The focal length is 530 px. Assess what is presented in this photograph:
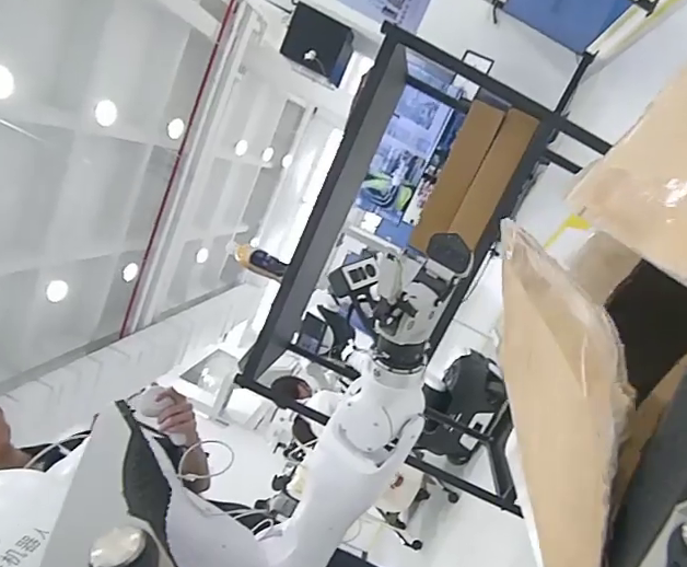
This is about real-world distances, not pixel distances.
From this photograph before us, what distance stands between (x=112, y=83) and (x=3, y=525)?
5.67 meters

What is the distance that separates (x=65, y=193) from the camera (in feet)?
17.68

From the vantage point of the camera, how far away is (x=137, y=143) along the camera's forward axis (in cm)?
591.4

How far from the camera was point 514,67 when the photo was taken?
13.590ft

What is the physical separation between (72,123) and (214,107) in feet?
4.71

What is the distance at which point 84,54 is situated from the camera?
5018mm

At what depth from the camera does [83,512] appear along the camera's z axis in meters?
0.09

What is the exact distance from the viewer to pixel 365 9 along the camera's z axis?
4.29 metres

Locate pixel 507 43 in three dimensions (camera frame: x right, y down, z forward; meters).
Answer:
(1.239, -1.824, 4.141)

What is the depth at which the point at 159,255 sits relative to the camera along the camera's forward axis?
6.41m

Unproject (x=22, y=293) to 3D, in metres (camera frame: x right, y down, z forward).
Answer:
(-2.998, 0.147, 5.384)

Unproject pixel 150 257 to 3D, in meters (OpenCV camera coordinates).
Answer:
(-2.183, -0.217, 6.420)

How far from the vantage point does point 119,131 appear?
5601 millimetres

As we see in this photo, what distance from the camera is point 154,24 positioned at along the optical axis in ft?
18.04

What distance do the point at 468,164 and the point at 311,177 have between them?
572.4 cm
